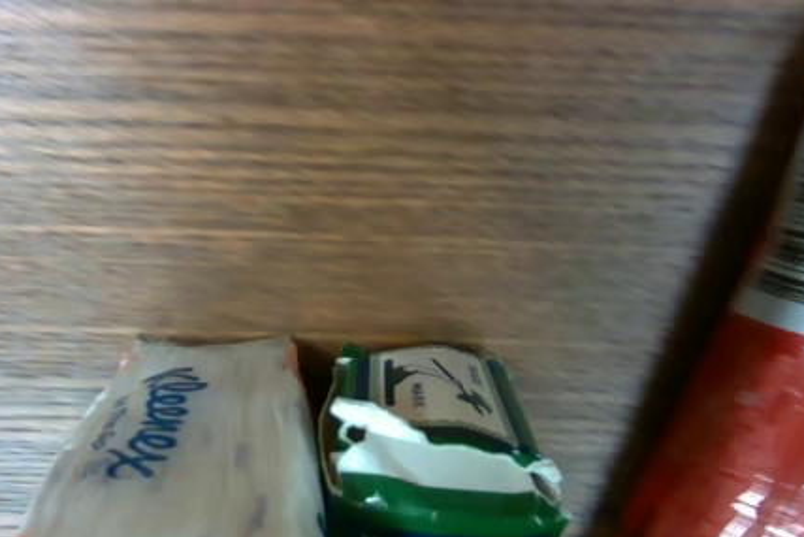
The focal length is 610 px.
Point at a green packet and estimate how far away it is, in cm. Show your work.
Location: (449, 519)
Edge pixels: (328, 511), (563, 511)
Size in pixels = 563 − 328 = 235 px
Actual size ≈ 2.6 cm
Depth = focal length × actual size ÷ size in pixels = 610 × 2.6 ÷ 235 = 6.7 cm
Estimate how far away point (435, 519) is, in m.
0.066
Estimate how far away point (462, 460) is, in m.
0.069
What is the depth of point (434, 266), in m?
0.088
